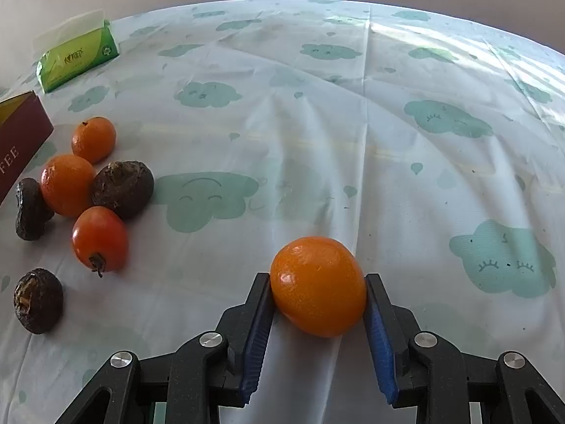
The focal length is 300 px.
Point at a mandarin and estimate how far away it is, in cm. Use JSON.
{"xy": [318, 286], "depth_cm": 10.1}
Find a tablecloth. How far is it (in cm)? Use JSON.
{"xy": [414, 165], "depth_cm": 17.7}
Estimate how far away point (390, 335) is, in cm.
8.1
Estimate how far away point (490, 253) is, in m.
0.136
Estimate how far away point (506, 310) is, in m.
0.116
